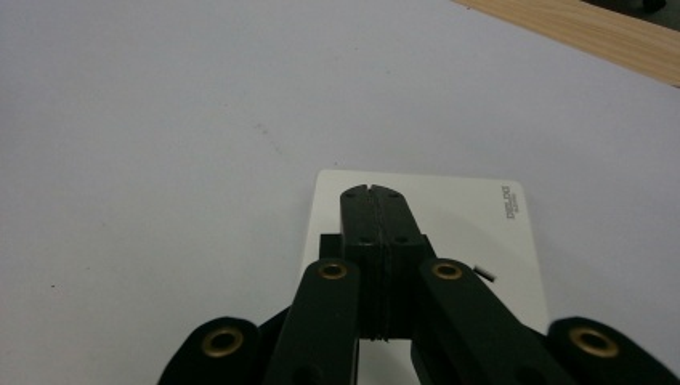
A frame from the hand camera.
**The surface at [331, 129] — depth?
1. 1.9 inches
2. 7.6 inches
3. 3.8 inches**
2.

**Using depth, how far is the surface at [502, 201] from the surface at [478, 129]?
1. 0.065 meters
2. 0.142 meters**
1.

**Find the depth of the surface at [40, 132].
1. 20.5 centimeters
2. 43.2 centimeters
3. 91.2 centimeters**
1.

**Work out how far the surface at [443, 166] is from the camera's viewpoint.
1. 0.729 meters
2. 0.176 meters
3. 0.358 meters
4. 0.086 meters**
2.

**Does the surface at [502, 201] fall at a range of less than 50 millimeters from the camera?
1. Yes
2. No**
2.

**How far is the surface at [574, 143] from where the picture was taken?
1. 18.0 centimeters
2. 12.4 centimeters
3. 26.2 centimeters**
1.

